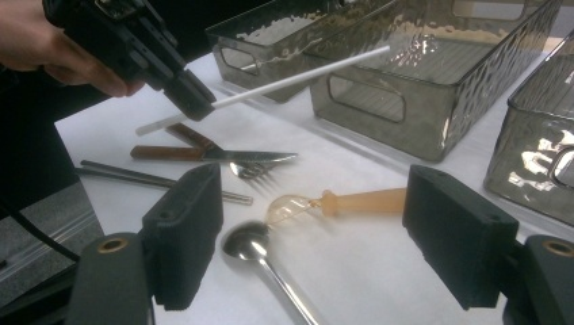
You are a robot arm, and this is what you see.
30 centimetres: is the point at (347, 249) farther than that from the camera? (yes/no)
no
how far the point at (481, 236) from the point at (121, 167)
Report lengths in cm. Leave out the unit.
36.2
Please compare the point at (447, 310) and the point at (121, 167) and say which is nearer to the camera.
point at (447, 310)
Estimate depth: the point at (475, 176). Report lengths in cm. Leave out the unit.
23.9
